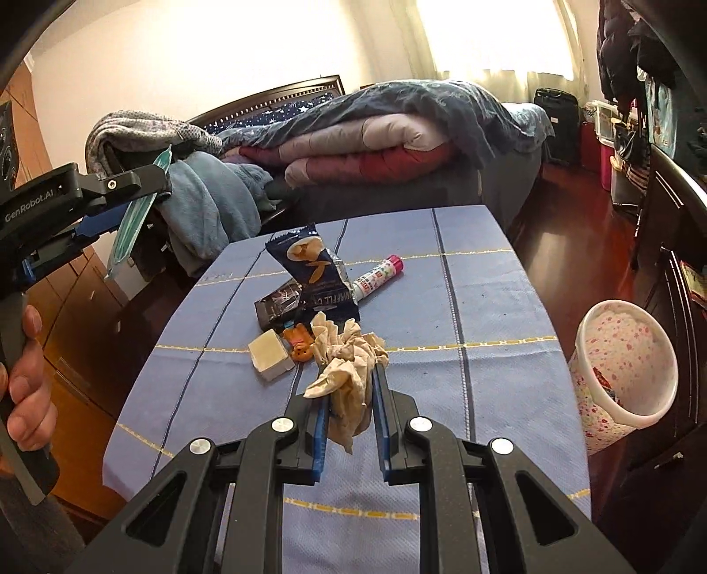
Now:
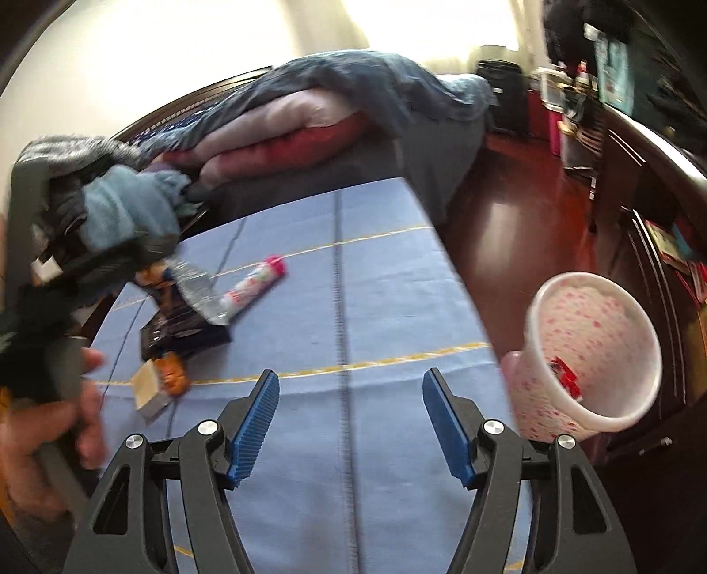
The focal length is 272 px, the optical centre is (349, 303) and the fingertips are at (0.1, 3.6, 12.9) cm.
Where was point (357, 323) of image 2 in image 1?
[468, 316]
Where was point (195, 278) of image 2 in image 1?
[340, 263]
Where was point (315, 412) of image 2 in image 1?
[441, 376]
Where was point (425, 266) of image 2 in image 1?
[513, 279]
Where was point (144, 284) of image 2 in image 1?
[294, 260]
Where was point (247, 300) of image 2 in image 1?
[372, 289]
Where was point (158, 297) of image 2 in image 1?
[300, 274]
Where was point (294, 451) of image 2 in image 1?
[426, 403]
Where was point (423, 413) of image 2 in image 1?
[519, 380]
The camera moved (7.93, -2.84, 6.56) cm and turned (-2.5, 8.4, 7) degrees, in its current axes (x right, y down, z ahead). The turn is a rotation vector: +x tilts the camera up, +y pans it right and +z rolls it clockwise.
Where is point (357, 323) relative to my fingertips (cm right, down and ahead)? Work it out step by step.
In image 1: (468, 316)
Lens distortion: too large to triangulate
Depth by eye ≈ 21.9 cm
Right of the camera = (x - centre x) · depth / focal length = (357 - 349) · 21.9 / 272 = 0.6 cm
Down from the camera = (y - centre y) · depth / focal length = (323 - 303) · 21.9 / 272 = 1.6 cm
From the fingertips = (right, down, depth) - fingertips = (0.6, 1.6, 21.9) - (0.1, 3.6, 12.9) = (0.5, -2.0, 9.0) cm
Between the fingers? no
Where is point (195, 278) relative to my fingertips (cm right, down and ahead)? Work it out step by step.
In image 1: (340, 263)
Lens distortion: too large to triangulate
Depth by eye ≈ 21.2 cm
Right of the camera ≈ -13.6 cm
Down from the camera ≈ -2.3 cm
From the fingertips = (right, down, depth) - fingertips = (-13.6, -2.3, 21.2) - (0.1, 3.6, 12.9) = (-13.7, -5.9, 8.3) cm
Between the fingers? no
